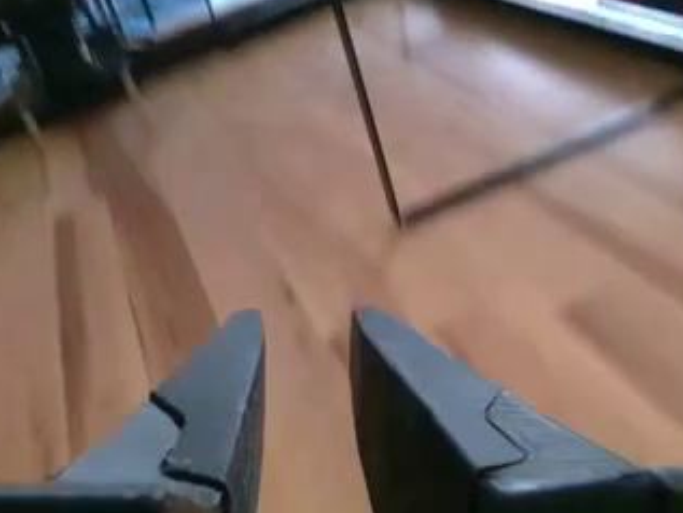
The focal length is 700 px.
The distance from the camera to the point at column 52, row 29 is 653 mm.
The distance from the camera to the point at column 520, row 225 is 376 mm.
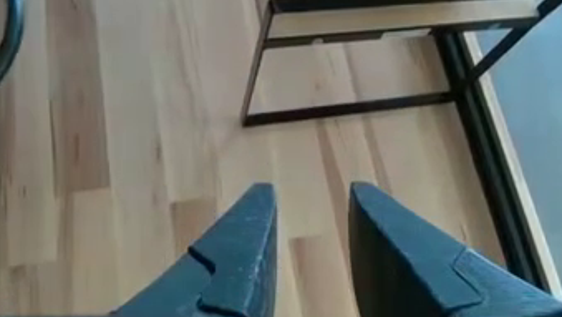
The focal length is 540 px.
The distance from the camera to the point at column 231, row 281 is 66 mm.
The distance from the camera to the point at column 224, row 148 is 460 mm.
